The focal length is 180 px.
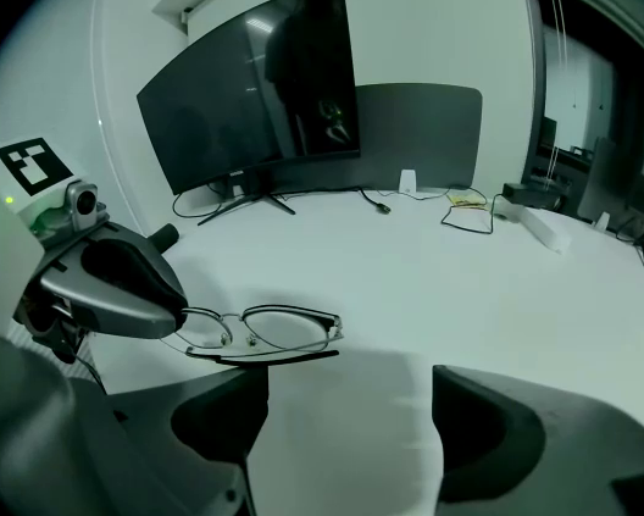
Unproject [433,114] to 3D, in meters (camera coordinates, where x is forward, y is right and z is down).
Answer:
(0.303, 0.227, -0.317)

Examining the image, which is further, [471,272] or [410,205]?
[410,205]

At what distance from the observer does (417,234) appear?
26.4 cm

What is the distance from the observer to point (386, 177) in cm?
43.3

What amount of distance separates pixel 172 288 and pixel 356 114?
38.9cm

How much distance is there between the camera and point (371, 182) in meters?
0.457

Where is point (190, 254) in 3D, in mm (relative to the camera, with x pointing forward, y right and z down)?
(364, -283, -12)

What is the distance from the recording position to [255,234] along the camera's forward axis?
14.46 inches

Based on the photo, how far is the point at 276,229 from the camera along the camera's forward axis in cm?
36.4

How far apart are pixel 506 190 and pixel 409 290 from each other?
0.343 meters

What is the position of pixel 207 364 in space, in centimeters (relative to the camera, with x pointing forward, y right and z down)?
(15.4, -11.6, 10.1)

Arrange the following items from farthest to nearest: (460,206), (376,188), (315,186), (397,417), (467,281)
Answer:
(315,186) > (376,188) > (460,206) > (467,281) > (397,417)

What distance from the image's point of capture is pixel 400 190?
429 mm

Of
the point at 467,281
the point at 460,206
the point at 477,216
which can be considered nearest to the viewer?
the point at 467,281

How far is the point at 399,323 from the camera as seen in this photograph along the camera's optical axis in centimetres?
14.9

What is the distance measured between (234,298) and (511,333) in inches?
11.96

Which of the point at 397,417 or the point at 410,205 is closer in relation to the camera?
the point at 397,417

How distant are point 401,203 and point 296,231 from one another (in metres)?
0.234

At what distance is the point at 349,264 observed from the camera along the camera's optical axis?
234 millimetres

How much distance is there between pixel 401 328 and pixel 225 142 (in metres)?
0.529

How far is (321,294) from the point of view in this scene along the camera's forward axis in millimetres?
199

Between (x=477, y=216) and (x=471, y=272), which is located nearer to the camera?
(x=471, y=272)

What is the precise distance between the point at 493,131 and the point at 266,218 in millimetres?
578
